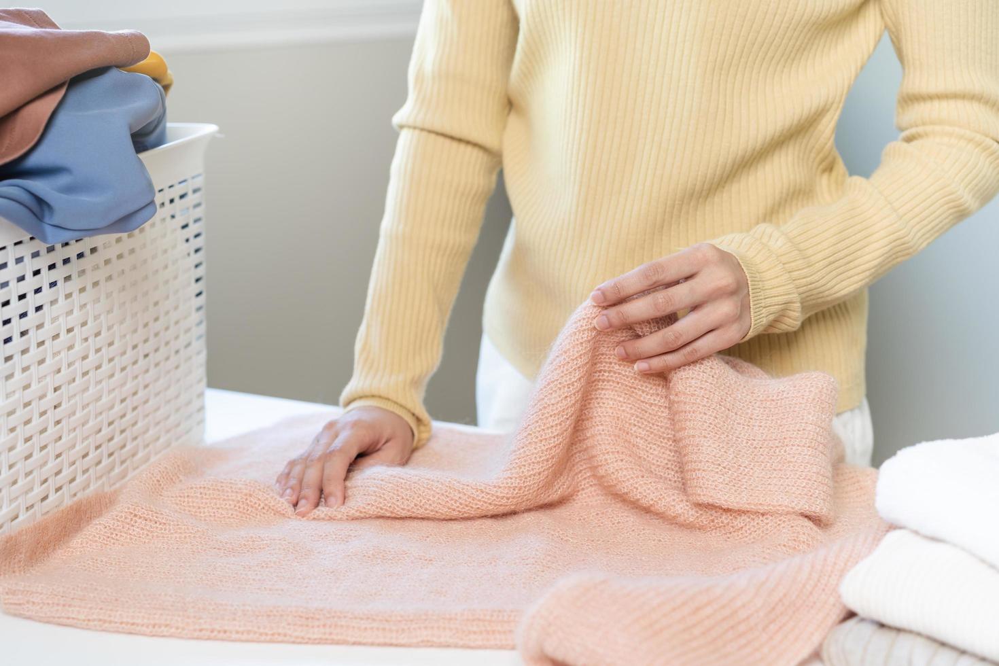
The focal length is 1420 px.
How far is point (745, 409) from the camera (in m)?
0.947
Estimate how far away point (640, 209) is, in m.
1.124
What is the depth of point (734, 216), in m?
1.134
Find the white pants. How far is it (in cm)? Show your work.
Pixel: (518, 387)
Edge pixels: (476, 387), (871, 435)
Apparent size = √((871 - 476)² + (435 - 387)²) = 398 px
True size ≈ 36.0 cm
Depth = focal length · true size / apparent size = 1420 · 36.0 / 398 = 128.4 cm
